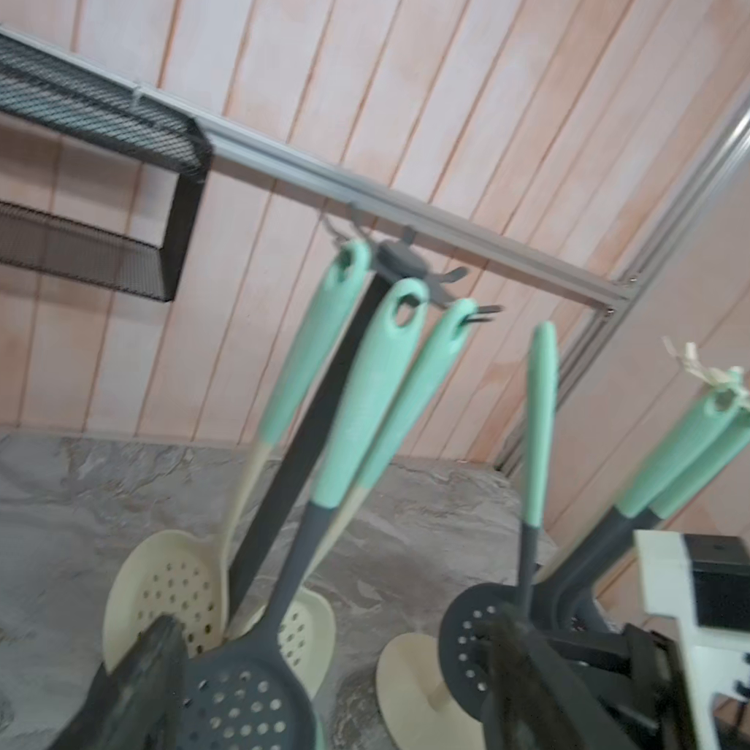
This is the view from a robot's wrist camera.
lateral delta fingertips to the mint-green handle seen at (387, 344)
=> 2.0cm to the right
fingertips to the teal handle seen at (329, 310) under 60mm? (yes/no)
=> No
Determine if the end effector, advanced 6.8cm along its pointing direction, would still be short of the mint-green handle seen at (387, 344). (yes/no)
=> Yes
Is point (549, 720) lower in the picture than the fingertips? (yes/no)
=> Yes
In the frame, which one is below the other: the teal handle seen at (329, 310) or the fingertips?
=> The fingertips
